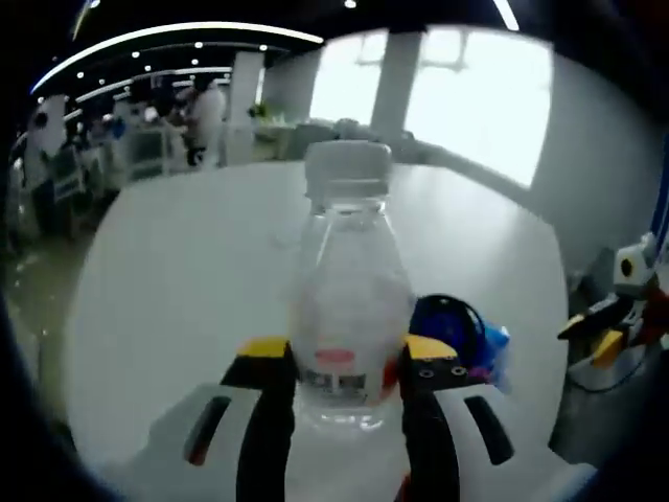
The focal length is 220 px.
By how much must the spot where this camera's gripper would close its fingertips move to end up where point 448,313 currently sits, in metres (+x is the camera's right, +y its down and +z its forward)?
(0.133, 0.033, 0.120)

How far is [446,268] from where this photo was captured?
1.426 ft

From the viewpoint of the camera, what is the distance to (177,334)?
0.20 meters

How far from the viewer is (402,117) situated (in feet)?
8.03

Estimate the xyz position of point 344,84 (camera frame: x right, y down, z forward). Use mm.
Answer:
(21, -2675, 2978)

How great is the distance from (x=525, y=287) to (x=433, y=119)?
2.47m

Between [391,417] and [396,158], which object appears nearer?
[391,417]

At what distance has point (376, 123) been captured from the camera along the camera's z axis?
9.039ft

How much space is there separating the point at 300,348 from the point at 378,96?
330.3 centimetres

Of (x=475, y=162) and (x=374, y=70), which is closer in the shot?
(x=475, y=162)

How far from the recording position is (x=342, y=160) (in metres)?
0.07

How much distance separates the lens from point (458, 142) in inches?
81.79

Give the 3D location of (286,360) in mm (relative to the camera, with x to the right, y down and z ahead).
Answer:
(-24, 49, 85)

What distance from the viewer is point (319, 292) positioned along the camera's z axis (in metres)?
0.07

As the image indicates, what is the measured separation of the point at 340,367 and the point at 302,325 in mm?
22

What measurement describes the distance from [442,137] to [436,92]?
586mm

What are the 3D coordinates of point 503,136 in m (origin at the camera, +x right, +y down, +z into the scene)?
(1.675, -1.144, 1.665)

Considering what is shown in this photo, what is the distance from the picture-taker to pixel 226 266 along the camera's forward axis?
1.072ft

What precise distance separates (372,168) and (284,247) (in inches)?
13.87

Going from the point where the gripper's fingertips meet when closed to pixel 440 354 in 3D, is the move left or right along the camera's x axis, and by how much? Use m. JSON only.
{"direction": "right", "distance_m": 0.043}

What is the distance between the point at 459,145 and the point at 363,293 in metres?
2.65

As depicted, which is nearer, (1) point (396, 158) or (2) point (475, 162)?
(1) point (396, 158)

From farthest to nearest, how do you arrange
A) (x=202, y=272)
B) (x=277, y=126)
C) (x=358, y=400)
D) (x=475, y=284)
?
(x=277, y=126)
(x=475, y=284)
(x=202, y=272)
(x=358, y=400)

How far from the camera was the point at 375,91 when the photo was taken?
8.409ft

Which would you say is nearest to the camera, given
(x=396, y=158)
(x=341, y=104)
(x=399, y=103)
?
(x=396, y=158)

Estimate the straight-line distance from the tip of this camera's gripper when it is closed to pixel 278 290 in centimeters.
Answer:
20.7

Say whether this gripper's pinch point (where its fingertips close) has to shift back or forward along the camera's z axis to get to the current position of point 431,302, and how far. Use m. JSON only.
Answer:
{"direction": "forward", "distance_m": 0.133}
